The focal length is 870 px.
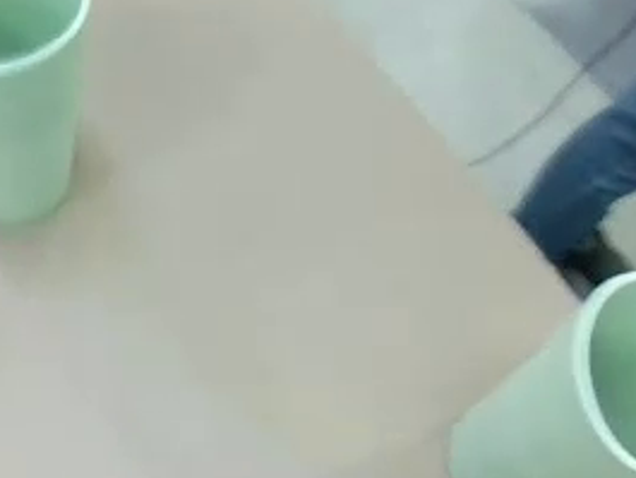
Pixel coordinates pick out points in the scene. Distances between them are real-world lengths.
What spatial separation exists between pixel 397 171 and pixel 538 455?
225 mm

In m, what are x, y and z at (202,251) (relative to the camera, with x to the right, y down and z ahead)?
(-0.064, 0.007, 0.478)

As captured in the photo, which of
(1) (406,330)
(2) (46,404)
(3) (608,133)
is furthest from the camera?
(3) (608,133)

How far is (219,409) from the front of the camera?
0.44 metres

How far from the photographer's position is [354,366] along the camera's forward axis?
1.545 feet

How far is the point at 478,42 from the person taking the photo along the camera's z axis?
188.4 centimetres

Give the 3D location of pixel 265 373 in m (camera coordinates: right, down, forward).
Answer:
(-0.028, 0.072, 0.456)

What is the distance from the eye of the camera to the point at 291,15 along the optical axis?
0.57 metres

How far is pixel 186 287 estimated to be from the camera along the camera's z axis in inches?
18.35

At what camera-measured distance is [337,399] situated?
18.10 inches

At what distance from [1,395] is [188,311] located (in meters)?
0.11

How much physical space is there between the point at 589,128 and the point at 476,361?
0.87 m

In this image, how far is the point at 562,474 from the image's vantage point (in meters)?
0.35

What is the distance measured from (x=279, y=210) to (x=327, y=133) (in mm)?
65

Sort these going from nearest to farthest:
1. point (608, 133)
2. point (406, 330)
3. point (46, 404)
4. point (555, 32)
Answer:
1. point (46, 404)
2. point (406, 330)
3. point (608, 133)
4. point (555, 32)

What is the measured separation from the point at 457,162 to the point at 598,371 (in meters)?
0.19

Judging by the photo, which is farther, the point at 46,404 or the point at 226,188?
the point at 226,188

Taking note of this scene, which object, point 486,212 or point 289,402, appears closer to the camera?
point 289,402

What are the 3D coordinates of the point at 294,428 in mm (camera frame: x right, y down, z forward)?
(-11, 100, 447)

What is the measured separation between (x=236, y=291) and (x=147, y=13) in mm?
201

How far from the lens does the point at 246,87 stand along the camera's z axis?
53.3 centimetres

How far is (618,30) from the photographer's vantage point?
2.03 meters

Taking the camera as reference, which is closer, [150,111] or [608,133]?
[150,111]
